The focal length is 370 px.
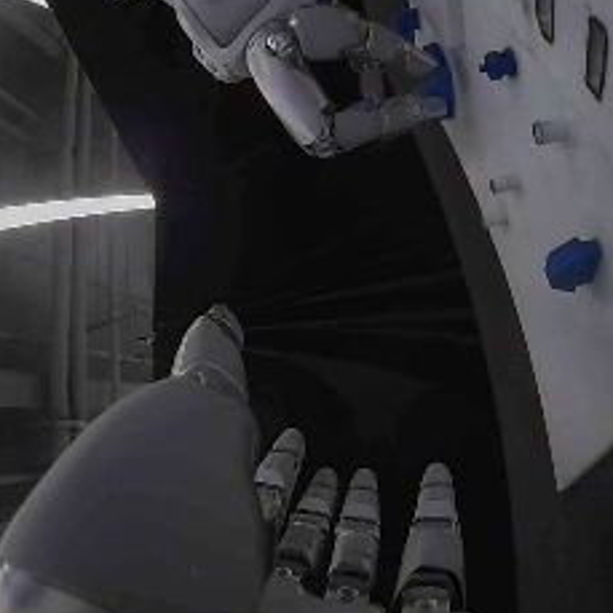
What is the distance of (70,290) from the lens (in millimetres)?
1908

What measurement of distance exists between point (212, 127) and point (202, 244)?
1.302ft

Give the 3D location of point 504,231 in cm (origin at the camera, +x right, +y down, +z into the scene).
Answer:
(15.5, -4.7, 27.3)

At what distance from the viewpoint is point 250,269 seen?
1328 millimetres

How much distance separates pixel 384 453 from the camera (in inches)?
34.18

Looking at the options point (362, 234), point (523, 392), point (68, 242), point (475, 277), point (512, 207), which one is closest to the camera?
point (512, 207)

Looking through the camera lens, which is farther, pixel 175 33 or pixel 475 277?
pixel 175 33

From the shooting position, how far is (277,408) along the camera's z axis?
1029 millimetres

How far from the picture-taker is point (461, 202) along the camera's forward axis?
1.383ft

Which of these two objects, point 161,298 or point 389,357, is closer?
point 389,357

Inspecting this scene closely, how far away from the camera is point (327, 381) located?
1.023 m

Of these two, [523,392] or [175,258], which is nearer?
[523,392]

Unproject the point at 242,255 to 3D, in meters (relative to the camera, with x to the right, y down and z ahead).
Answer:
(-0.233, -0.152, 1.351)

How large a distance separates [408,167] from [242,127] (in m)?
0.653

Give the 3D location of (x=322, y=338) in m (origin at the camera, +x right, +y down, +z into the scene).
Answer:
(0.048, 0.075, 1.108)

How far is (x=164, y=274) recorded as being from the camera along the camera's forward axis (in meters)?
1.422

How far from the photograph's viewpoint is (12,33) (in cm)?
201.5

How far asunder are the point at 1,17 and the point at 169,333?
2741 millimetres

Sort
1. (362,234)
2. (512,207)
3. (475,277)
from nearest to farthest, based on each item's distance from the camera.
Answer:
1. (512,207)
2. (475,277)
3. (362,234)

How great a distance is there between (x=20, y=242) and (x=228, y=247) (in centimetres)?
173.0

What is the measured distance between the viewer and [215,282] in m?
1.363

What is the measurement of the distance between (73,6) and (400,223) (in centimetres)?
147.3

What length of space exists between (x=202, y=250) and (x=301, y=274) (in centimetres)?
42.9
